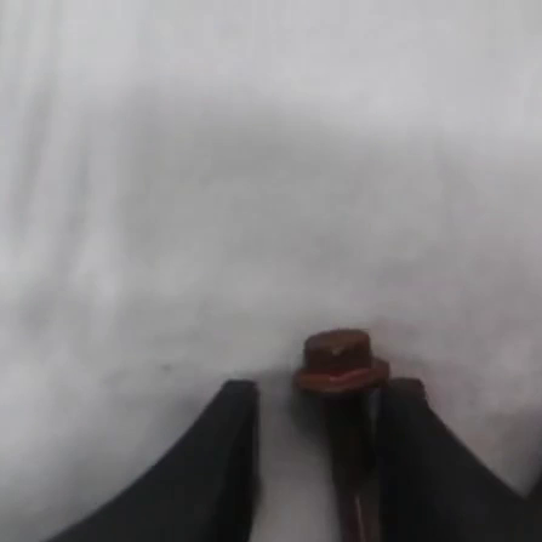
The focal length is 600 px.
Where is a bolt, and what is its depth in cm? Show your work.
Location: (341, 372)
Edge pixels: (341, 330), (341, 537)
Apparent span = 537 - 330 = 207 px
True span: about 4.4 cm
Depth = focal length * true span / apparent span = 600 * 4.4 / 207 = 12.8 cm
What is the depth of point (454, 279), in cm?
14.2
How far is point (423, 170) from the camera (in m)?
0.140
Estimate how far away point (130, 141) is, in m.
0.123
